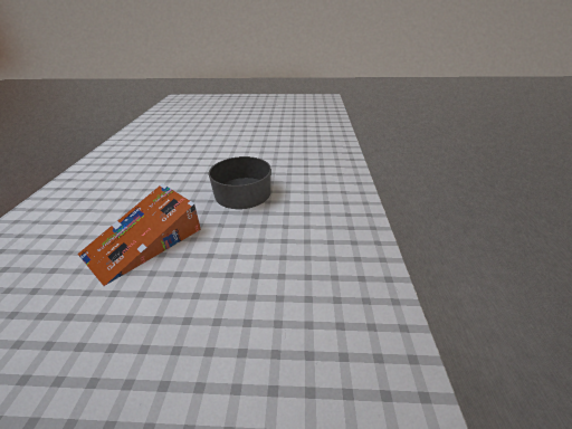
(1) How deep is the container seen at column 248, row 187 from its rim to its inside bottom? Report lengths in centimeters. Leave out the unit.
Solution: 4.9
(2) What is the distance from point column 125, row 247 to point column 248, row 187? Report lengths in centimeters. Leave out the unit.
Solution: 22.2
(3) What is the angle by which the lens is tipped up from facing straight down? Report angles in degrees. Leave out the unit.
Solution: 53
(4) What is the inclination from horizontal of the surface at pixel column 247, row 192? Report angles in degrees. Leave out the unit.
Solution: 87
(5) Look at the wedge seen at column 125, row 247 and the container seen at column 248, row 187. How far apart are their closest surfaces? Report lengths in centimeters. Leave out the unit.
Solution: 6.7
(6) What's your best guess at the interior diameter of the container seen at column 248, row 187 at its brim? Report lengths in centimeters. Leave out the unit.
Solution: 11.7
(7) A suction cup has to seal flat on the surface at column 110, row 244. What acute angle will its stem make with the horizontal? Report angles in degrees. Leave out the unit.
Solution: 71
